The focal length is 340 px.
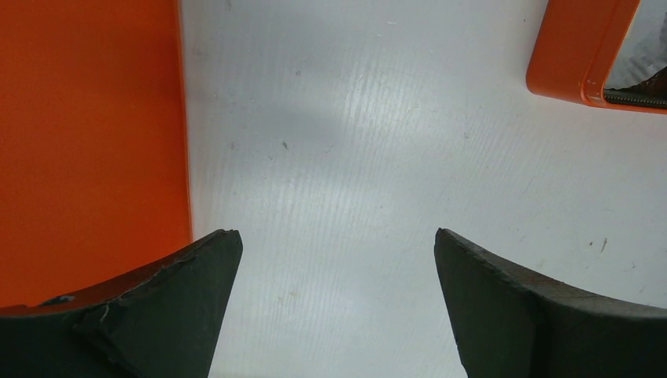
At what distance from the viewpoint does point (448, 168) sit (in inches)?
10.13

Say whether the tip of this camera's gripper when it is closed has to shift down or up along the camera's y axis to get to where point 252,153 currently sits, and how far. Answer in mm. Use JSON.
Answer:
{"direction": "up", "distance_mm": 45}

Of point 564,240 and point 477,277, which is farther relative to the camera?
point 564,240

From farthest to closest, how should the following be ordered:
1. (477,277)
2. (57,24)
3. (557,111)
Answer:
(557,111) > (57,24) > (477,277)

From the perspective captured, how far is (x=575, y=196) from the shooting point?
0.29 meters

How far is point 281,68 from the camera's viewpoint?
0.686 ft

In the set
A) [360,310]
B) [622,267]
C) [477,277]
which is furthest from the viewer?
[622,267]

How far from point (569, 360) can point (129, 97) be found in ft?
0.77

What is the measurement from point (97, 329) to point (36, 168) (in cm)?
20.6

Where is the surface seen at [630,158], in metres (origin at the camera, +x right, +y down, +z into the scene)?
(0.245, -0.028, 0.283)

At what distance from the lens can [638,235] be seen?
12.66 inches

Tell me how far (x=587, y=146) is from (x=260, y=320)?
30.3cm

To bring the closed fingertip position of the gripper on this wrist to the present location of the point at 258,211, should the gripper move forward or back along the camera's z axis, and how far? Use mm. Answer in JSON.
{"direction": "forward", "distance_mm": 96}

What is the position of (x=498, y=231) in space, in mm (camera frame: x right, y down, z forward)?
(137, 34, 291)

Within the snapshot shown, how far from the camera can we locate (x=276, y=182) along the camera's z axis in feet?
0.78

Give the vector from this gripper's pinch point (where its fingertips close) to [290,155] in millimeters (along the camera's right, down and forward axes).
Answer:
(-31, -43, 83)

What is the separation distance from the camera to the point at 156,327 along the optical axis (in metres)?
0.08

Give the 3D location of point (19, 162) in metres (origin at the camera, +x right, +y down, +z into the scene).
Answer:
(-0.194, -0.018, 0.205)

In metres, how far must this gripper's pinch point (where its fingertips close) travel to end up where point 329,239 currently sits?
0.12

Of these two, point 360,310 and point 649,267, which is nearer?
point 360,310

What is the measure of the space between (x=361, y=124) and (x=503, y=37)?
0.11 metres

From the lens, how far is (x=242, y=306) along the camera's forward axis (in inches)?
10.96

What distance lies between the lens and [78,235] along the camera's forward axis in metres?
0.23

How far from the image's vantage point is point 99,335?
0.211ft

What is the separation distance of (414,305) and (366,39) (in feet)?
0.74

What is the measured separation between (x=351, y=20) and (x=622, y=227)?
1.018ft
